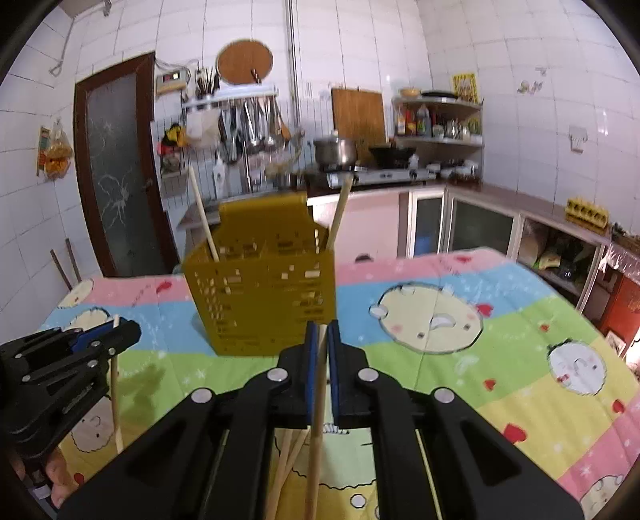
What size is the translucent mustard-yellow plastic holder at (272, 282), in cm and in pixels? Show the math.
Real size ≈ 18.4 cm
Edge pixels: (247, 198), (273, 355)
Apparent size = √((273 - 247)² + (355 - 198)²) = 159 px
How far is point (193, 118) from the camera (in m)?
1.058
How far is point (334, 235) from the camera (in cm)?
20.7
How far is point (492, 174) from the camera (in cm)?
150.4
